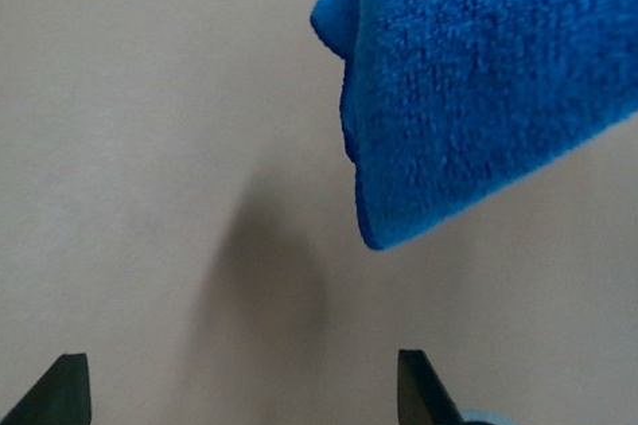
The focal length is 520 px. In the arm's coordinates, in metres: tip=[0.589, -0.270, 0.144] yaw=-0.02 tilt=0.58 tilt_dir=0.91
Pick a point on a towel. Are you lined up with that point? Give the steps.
Towel: at (518, 8)
Going straight down, the gripper lands at: (164, 365)
Error right in the image ≈ 0.053 m
Error up in the image ≈ 0.092 m
Image right, in the arm's axes = (cos(yaw), sin(yaw)) = (cos(-0.02), sin(-0.02)) = (1.000, -0.020)
Image up, in the arm's axes = (-sin(yaw), cos(yaw)) = (0.020, 1.000)
Move = error right * image right + error up * image up = 0.053 * (1.000, -0.020) + 0.092 * (0.020, 1.000) = (0.055, 0.091) m
New position = tip + move = (0.589, -0.270) + (0.055, 0.091) = (0.644, -0.179) m
Distance to move = sqrt(0.055^2 + 0.091^2) = 0.106 m
Lined up (within 0.02 m)? 0.106 >= 0.02, so no
